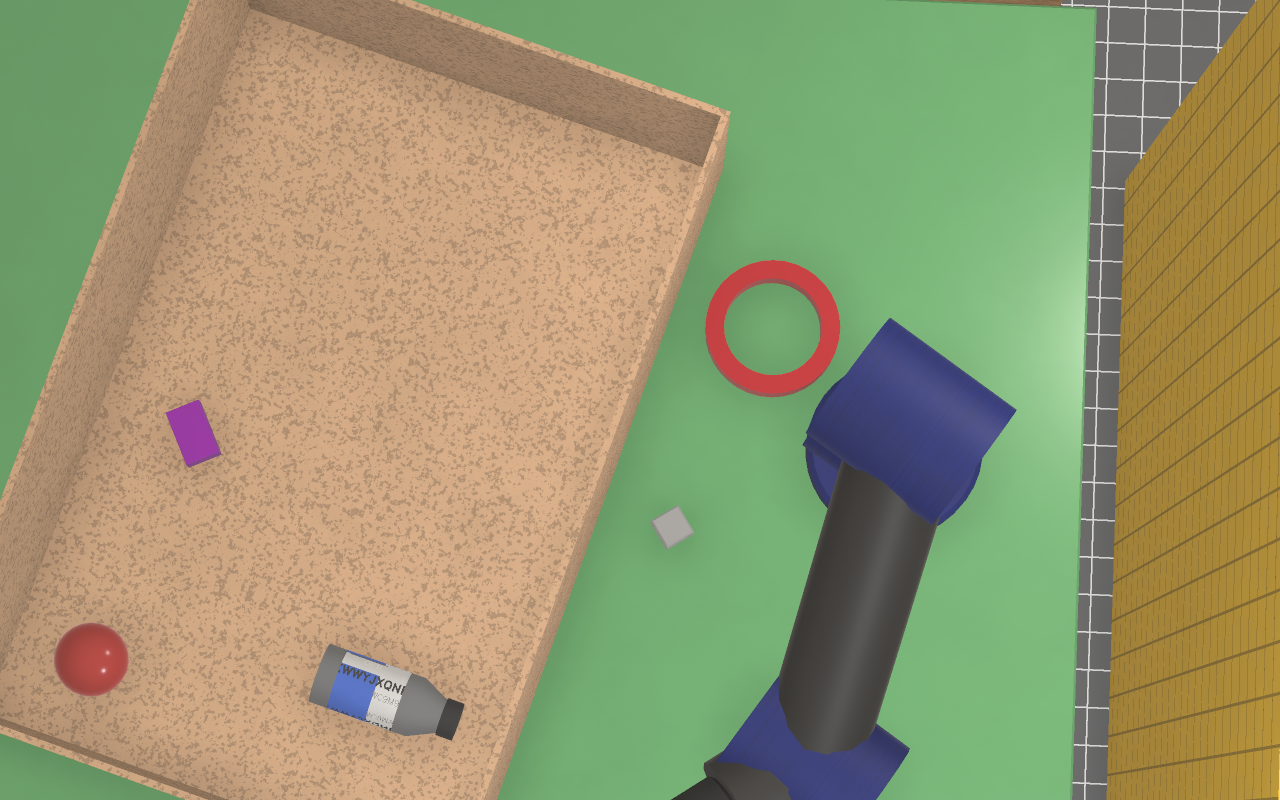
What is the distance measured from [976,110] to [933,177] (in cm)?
6.4

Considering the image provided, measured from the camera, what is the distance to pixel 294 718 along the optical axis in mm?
2834

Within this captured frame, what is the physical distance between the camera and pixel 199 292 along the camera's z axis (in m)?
2.875

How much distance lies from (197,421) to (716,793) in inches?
19.61

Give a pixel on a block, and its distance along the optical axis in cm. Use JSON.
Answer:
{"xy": [672, 527], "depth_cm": 283.1}

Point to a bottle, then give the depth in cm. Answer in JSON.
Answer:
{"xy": [383, 695], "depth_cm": 278.9}

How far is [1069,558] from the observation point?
2.853 m

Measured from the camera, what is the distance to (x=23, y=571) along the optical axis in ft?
9.142

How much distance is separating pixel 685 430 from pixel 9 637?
546 mm

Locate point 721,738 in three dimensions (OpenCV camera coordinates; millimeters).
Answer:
(63, 262, 2835)

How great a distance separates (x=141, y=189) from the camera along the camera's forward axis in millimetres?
2722

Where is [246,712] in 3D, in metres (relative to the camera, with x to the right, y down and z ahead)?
(-0.304, 0.241, 2.834)

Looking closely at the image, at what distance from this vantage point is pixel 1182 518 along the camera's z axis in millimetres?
3176

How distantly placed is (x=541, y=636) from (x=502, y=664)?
220mm

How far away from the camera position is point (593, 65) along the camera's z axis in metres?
2.677

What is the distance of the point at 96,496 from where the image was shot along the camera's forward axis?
285.5cm
